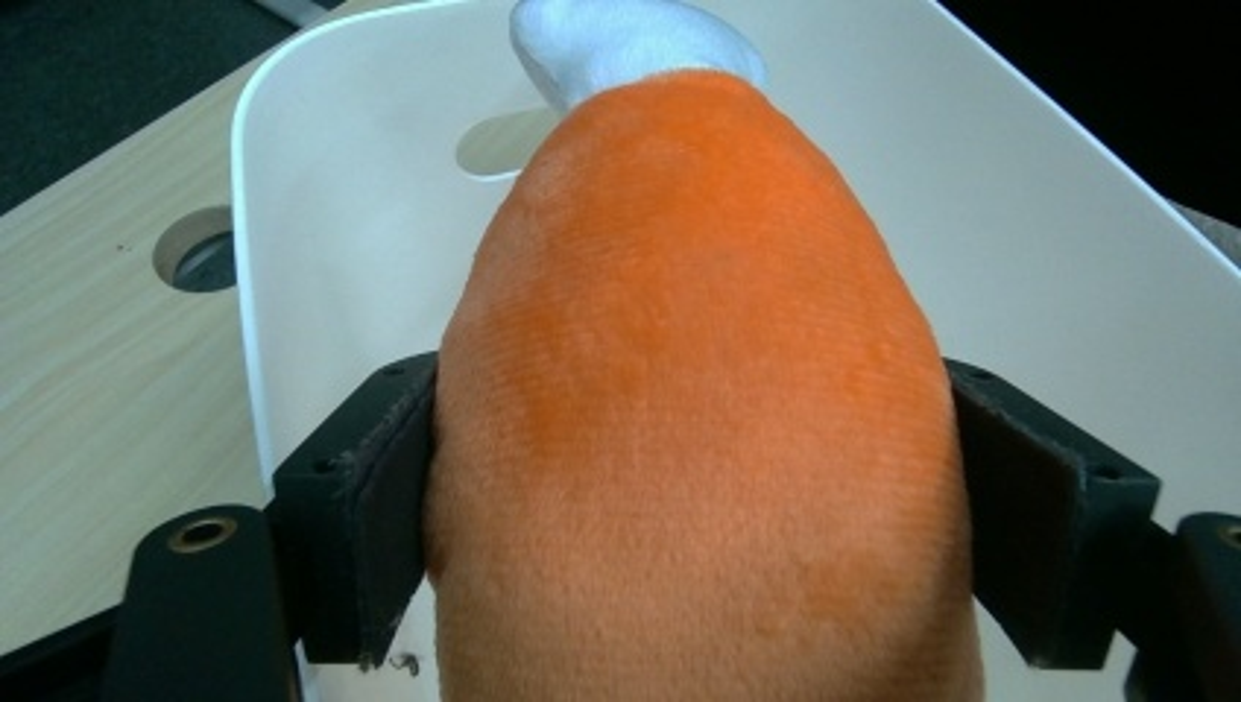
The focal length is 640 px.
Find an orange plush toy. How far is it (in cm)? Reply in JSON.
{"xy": [698, 425], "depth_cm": 6.6}
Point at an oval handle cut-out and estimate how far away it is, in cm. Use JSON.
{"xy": [507, 141], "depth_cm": 33.1}
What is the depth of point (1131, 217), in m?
0.15
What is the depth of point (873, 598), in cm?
6.4
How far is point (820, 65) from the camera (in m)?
0.20
